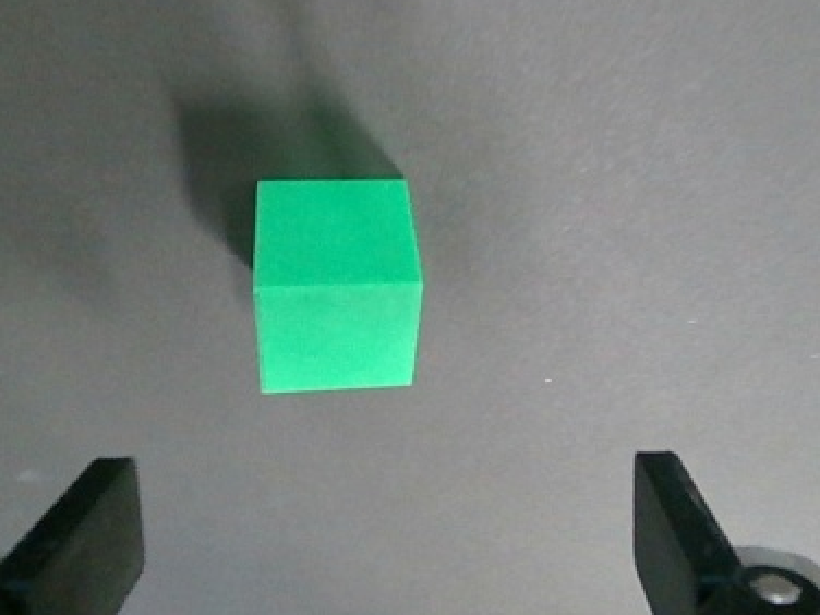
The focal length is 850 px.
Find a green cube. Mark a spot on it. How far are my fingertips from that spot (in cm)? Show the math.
Where the fingertips would meet: pixel (389, 510), depth ~ 16.4 cm
Green cube: pixel (339, 284), depth ~ 17.4 cm
Forward = object depth - fingertip depth = 17.4 - 16.4 = 1.0 cm
Right of the fingertips ~ -1.1 cm
Down from the fingertips ~ -4.3 cm
Distance = sqrt(forward**2 + right**2 + down**2) = sqrt(1.0**2 + (-1.1)**2 + (-4.3)**2) = 4.5 cm
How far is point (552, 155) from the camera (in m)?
0.204
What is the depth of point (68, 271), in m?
0.206
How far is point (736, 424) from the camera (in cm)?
29.3
